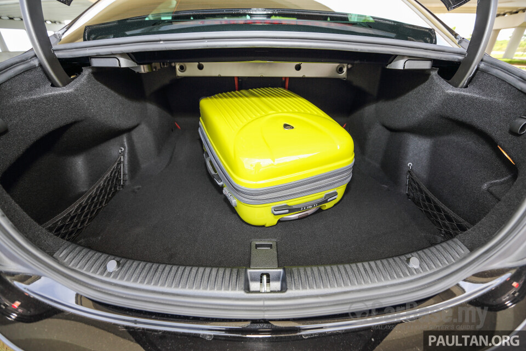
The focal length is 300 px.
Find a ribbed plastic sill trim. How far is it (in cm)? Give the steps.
Location: (238, 275)
Edges: (60, 261), (468, 252)
Span in pixels = √((468 - 60)² + (261 - 252)²) = 408 px
True span ≈ 92.8 cm
Depth = focal length · true span / span in pixels = 300 · 92.8 / 408 = 68.2 cm
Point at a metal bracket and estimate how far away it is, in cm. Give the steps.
Location: (262, 68)
Edges: (175, 67), (346, 70)
Span in pixels = √((346 - 175)² + (70 - 67)²) = 171 px
True span ≈ 65.0 cm
Depth = focal length · true span / span in pixels = 300 · 65.0 / 171 = 114.0 cm
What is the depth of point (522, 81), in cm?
78.2
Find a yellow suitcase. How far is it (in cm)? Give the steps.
Location: (274, 153)
Edges: (201, 114), (343, 191)
Span in pixels = √((343 - 201)² + (191 - 114)²) = 162 px
True span ≈ 51.4 cm
Depth = focal length · true span / span in pixels = 300 · 51.4 / 162 = 95.2 cm
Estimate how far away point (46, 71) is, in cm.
85.5
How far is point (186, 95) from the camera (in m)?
1.490
